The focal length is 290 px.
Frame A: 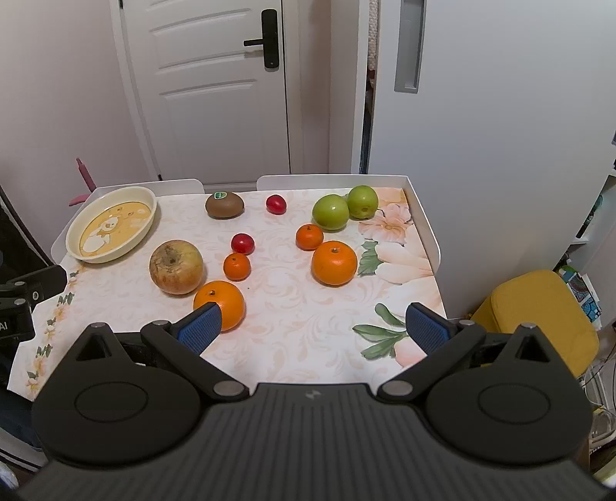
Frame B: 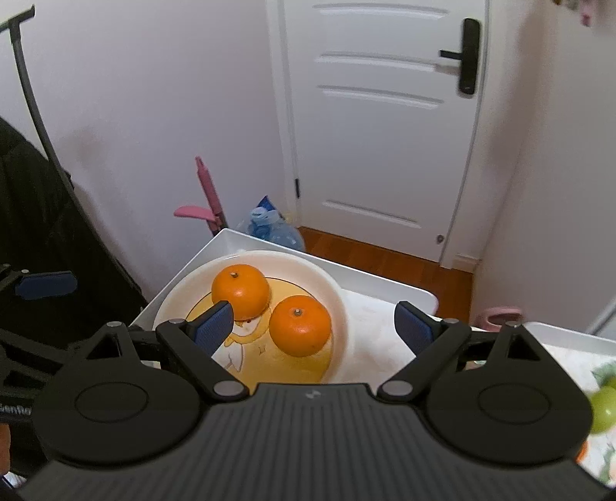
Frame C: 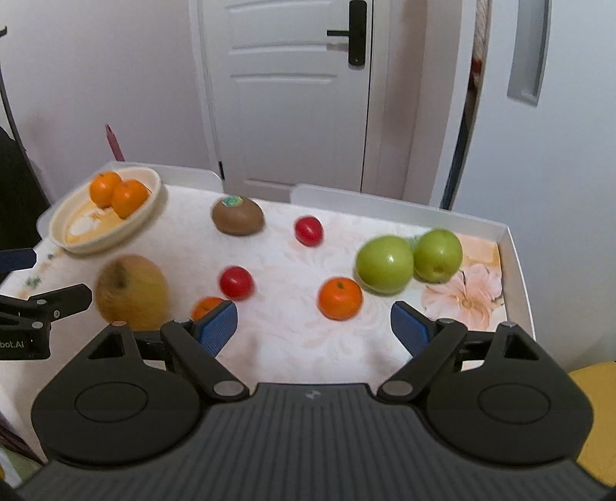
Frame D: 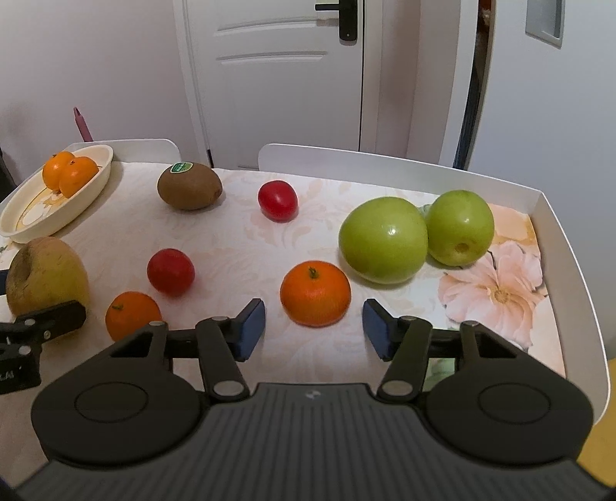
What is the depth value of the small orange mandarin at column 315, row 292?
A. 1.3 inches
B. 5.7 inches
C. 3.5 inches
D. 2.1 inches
B.

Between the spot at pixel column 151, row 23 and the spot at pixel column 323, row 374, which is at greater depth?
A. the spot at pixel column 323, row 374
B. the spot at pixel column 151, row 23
B.

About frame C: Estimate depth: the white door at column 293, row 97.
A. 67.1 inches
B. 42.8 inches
B.

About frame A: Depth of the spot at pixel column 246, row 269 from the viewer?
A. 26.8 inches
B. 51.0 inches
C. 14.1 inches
C.

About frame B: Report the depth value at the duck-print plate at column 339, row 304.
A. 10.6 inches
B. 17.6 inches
A.

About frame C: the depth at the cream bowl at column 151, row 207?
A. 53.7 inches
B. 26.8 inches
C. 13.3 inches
C.

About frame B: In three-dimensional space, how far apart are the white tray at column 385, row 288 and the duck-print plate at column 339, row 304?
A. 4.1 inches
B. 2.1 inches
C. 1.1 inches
B.

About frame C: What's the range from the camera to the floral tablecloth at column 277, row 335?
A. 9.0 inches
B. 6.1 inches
A.

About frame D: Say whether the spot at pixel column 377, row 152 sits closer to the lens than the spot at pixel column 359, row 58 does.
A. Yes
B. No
B.

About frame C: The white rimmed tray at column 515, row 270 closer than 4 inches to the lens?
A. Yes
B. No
B.

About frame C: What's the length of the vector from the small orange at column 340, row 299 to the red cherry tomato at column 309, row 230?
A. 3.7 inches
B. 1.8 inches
A.

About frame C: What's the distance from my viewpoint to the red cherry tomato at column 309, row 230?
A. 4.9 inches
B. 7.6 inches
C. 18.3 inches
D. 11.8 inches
D.

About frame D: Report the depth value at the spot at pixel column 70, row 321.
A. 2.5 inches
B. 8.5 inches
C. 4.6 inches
C.

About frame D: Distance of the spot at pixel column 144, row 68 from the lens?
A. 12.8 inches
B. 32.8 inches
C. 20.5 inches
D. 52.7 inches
B.

